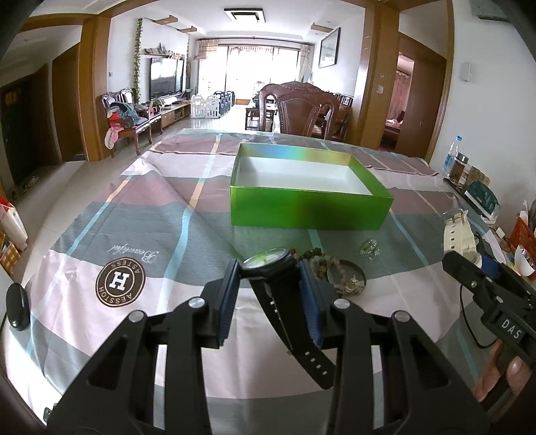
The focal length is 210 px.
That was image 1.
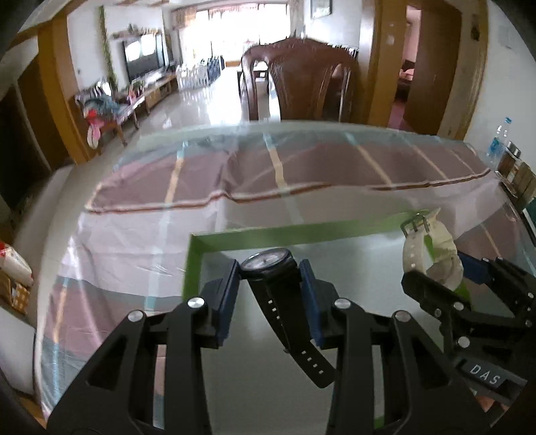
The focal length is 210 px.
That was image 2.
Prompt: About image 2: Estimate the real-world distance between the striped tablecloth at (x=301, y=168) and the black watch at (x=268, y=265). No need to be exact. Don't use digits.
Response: Twenty-nine centimetres.

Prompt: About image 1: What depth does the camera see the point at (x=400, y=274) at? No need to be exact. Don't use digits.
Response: Twenty-seven centimetres.

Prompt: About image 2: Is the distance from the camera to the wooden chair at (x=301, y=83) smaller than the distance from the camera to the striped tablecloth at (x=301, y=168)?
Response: No.

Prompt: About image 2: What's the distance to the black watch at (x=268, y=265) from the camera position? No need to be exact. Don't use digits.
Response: Eleven centimetres.

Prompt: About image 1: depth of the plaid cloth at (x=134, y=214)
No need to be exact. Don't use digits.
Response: Thirty-two centimetres.

